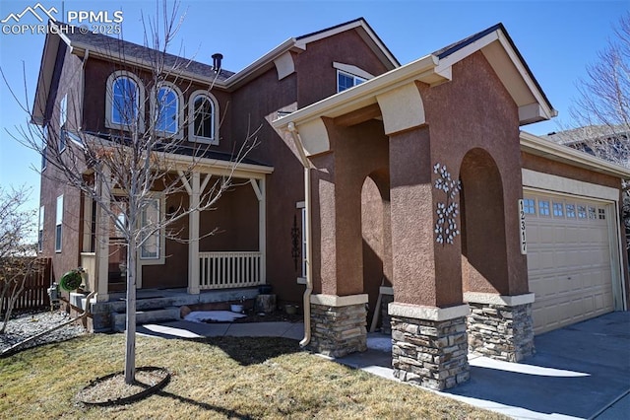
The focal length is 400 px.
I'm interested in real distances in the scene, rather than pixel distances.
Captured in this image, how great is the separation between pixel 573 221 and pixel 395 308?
6.81 meters

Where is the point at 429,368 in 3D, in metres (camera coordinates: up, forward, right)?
(-1.89, 4.82, 1.37)

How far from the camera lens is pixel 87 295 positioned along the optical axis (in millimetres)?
8781

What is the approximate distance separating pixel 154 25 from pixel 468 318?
21.4 feet

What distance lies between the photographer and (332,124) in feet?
21.1

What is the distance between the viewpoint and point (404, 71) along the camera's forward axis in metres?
4.96

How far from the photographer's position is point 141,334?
7445mm

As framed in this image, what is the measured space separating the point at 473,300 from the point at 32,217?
41.3 feet

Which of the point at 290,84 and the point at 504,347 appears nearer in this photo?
the point at 504,347

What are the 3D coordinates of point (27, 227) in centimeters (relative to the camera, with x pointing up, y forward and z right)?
(-49, 1148, -819)

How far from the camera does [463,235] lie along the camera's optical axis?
6891mm

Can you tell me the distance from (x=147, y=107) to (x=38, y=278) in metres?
6.82

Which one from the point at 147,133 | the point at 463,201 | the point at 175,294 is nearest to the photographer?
the point at 147,133

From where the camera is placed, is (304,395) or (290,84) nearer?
(304,395)

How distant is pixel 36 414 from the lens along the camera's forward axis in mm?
4367

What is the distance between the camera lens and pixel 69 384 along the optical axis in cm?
517

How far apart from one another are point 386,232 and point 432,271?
10.4 feet

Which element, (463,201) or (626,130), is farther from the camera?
(626,130)

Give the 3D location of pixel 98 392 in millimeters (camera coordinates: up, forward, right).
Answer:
(-2192, 4844, -2594)

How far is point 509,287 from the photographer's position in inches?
238

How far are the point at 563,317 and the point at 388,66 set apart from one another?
8596 millimetres

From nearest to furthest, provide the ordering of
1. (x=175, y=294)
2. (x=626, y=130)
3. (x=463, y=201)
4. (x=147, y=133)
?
1. (x=147, y=133)
2. (x=463, y=201)
3. (x=175, y=294)
4. (x=626, y=130)

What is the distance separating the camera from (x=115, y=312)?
8.09 m
